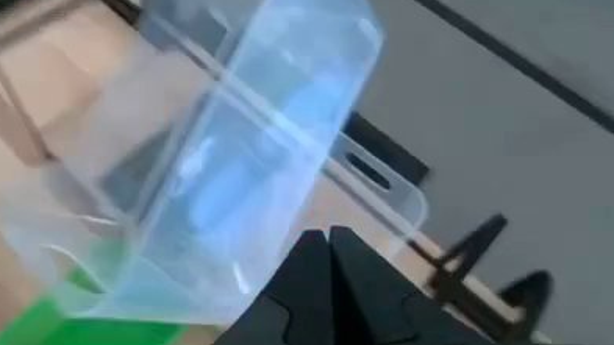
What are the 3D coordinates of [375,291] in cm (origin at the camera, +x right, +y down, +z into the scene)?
(1.0, 1.8, 7.6)

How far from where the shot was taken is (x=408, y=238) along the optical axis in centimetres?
51.4

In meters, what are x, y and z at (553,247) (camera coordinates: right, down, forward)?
(0.751, 0.228, 1.597)

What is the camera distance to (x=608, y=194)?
1730mm

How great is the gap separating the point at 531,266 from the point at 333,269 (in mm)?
1626

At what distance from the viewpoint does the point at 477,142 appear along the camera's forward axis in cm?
174.6

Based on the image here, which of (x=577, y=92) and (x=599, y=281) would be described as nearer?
(x=599, y=281)

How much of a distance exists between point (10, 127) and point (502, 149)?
61.04 inches

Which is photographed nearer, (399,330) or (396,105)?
(399,330)

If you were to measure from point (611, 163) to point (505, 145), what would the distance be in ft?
1.233

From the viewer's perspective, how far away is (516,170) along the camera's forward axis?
1.716 metres

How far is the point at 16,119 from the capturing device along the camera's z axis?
22.94 inches

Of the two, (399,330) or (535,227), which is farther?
(535,227)

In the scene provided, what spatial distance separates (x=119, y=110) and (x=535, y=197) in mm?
1465

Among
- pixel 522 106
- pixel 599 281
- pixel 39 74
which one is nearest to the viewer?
pixel 39 74

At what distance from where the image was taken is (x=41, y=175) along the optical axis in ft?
1.802

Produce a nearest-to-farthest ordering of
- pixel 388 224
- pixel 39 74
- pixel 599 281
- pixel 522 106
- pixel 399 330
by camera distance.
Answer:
pixel 399 330, pixel 388 224, pixel 39 74, pixel 599 281, pixel 522 106

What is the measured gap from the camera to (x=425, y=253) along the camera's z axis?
0.551 metres

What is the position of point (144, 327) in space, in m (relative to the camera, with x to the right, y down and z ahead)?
(-0.162, 0.154, 0.494)

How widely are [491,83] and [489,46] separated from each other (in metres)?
0.193

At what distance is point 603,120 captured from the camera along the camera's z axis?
1.888m

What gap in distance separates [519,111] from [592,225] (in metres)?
0.454

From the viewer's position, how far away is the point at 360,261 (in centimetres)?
8.7
